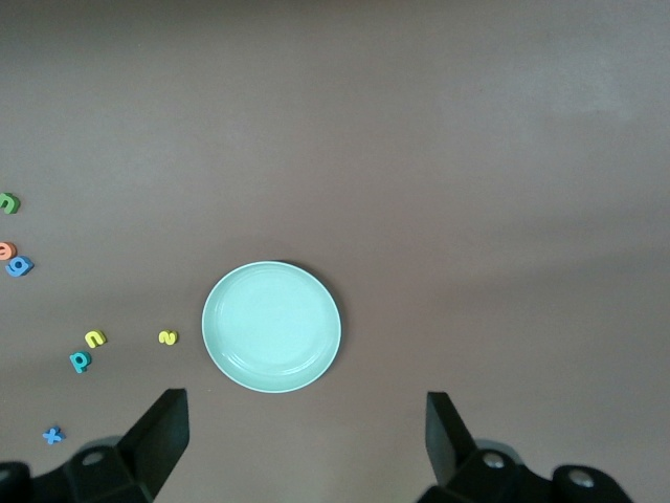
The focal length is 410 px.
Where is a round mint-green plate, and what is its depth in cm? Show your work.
Location: (270, 319)
Opposite edges: (202, 326), (340, 326)
Span in pixels = 340 - 202 = 138 px
True span ~ 19.8 cm
Distance from the camera = focal length * true span / span in pixels = 410 * 19.8 / 138 = 58.8 cm
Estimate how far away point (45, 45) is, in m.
0.53
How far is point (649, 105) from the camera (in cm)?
51.9
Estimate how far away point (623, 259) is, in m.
0.56
